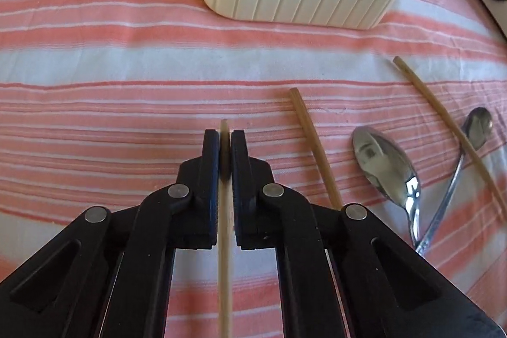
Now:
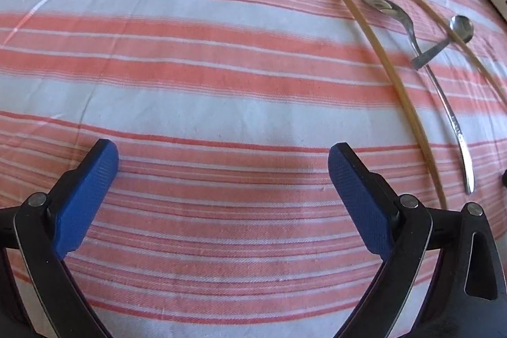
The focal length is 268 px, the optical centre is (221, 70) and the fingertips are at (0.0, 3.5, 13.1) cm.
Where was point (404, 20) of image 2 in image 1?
[405, 182]
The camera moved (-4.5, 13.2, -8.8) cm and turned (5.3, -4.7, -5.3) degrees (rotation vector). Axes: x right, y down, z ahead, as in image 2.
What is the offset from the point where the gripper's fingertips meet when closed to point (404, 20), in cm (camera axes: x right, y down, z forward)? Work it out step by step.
Match in image 1: (405, 182)
Lens distortion: too large to triangulate
Estimated depth ≈ 18.9 cm
Right of the camera ≈ 15.7 cm
Down from the camera ≈ -4.3 cm
Offset = (right, down, depth) - fingertips = (15.7, -4.3, 18.9) - (0.0, 3.5, 13.1) = (15.7, -7.8, 5.8) cm
Would the fingertips close on that exact spot? no
